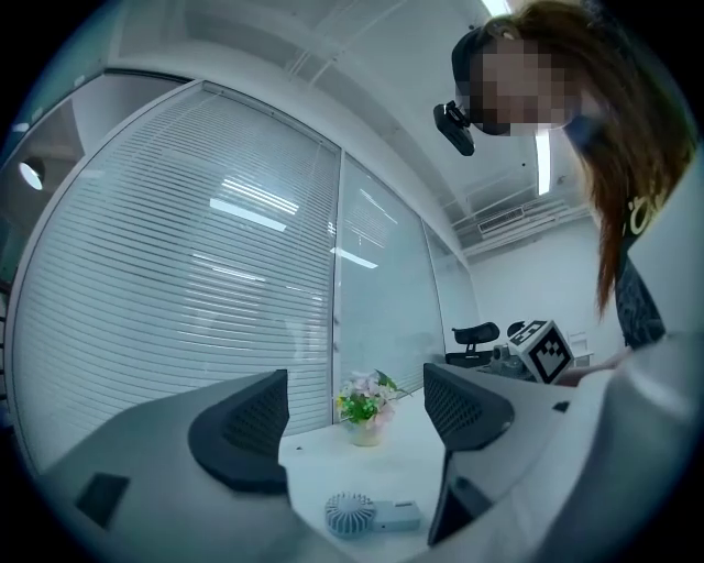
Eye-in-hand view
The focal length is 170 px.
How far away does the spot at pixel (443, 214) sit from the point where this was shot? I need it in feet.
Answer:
approx. 9.2ft
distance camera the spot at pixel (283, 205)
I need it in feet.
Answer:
approx. 2.0ft
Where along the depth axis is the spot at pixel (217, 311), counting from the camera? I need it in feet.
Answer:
approx. 1.2ft
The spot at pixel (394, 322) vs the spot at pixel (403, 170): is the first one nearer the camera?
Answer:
yes
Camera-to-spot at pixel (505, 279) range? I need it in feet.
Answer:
approx. 8.7ft
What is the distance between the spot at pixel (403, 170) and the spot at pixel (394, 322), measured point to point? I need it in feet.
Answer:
approx. 6.6ft
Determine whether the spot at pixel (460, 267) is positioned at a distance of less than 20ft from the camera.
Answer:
yes
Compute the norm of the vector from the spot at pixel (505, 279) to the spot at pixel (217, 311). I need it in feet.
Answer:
approx. 13.5ft
